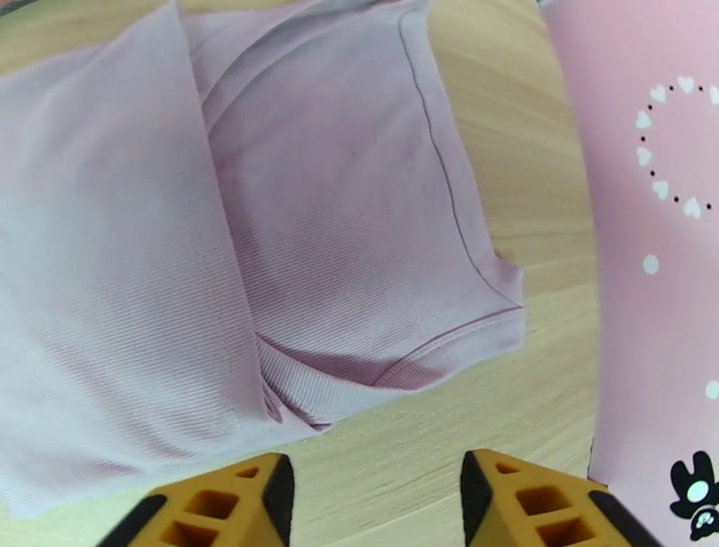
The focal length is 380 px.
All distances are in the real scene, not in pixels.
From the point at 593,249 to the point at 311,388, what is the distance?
31.3 cm

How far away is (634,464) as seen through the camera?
36.3cm

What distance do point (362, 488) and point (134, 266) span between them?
0.574 ft

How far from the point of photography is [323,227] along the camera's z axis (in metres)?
0.20

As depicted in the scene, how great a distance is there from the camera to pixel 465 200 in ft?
0.80

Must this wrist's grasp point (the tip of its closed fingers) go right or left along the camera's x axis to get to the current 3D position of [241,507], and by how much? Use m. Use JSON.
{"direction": "left", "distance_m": 0.028}

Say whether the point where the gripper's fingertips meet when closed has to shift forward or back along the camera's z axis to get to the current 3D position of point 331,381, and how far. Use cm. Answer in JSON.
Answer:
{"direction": "forward", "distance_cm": 10.4}

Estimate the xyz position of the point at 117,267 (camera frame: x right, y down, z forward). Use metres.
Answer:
(-0.116, -0.007, 0.143)

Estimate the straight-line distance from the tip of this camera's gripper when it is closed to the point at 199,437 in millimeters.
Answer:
113

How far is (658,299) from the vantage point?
345 mm

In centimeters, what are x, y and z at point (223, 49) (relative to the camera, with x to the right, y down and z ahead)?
(-8.2, -13.0, 16.6)

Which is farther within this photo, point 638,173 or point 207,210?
point 638,173

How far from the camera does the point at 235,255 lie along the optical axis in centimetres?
17.2

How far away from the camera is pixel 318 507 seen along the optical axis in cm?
18.8

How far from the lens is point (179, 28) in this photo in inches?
5.96

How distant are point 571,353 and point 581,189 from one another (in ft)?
0.54

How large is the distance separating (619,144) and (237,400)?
0.48 metres

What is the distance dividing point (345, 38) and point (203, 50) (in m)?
0.09

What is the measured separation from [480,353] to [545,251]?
112 millimetres

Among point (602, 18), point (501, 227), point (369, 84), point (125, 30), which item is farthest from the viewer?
point (602, 18)

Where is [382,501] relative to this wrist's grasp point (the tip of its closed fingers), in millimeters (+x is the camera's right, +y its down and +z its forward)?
(5, 88, 119)

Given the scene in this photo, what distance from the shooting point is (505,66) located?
0.924 feet

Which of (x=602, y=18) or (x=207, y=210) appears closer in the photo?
(x=207, y=210)

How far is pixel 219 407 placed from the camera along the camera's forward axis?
0.17m

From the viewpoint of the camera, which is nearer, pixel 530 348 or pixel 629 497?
pixel 530 348

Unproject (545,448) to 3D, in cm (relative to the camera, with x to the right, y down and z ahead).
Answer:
(16.0, 15.1, 29.5)

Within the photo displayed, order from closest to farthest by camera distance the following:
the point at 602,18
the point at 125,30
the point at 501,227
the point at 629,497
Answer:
1. the point at 125,30
2. the point at 501,227
3. the point at 602,18
4. the point at 629,497
